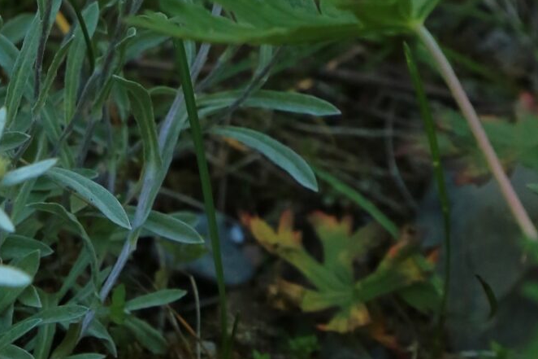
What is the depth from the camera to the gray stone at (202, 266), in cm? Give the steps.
Edge pixels: (165, 252), (262, 252)
Physical size across the line of sight ≈ 2.3 cm
Size in pixels = 262 - 165 = 97 px
Focal length ≈ 4010 px
Depth = focal length × physical size / size in pixels = 4010 × 2.3 / 97 = 95.1 cm
